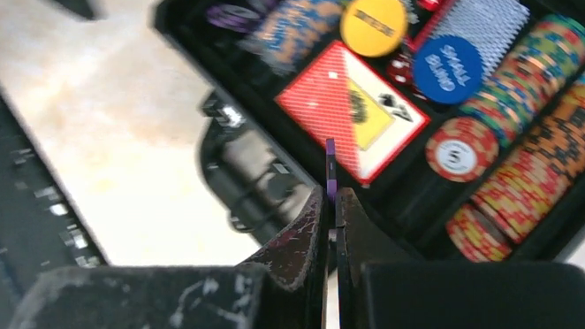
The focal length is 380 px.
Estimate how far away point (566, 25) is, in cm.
24.8
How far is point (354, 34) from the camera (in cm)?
28.0
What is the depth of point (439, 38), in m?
0.268
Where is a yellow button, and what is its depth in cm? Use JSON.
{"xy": [373, 19], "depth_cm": 27.5}
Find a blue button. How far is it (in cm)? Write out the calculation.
Location: (449, 72)
Endpoints: (448, 35), (448, 104)
Size in the image = 104 − 35 = 69 px
True size ≈ 4.9 cm
Depth = focal length × true size ÷ size in the image = 380 × 4.9 ÷ 69 = 27.0 cm
